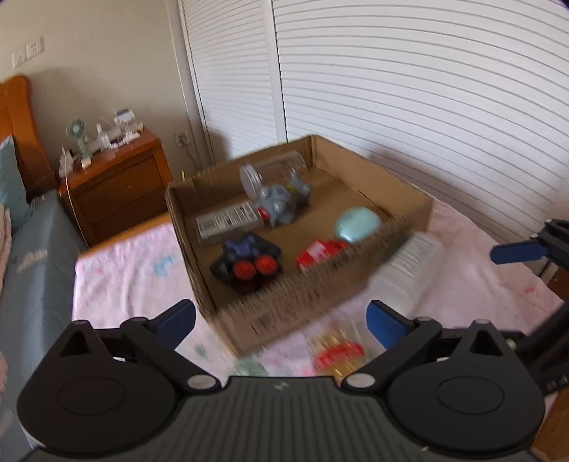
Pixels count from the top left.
What depth does the camera see the surface at 462,155 at?

0.418 metres.

What is the Euclidean distance between the surface at 462,155 and the surface at 209,92?

1.148 metres.

How much distance lies between the surface at 385,269 and the surface at 68,118, point to point?

1.443 metres.

Which object lies further away from the lens, the surface at 490,100 or the surface at 385,269?

The surface at 490,100.

